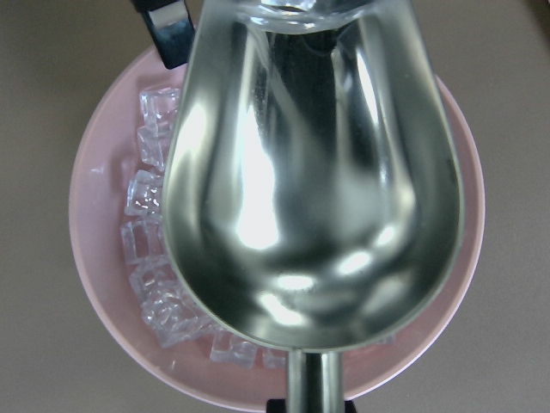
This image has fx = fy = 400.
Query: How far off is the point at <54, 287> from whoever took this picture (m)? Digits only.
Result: 0.286
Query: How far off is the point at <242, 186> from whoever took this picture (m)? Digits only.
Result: 0.135
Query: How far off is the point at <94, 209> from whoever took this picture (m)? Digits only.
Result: 0.204
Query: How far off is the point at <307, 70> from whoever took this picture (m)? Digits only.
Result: 0.137
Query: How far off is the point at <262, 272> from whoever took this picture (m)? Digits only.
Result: 0.130
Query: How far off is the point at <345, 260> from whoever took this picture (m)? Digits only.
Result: 0.131
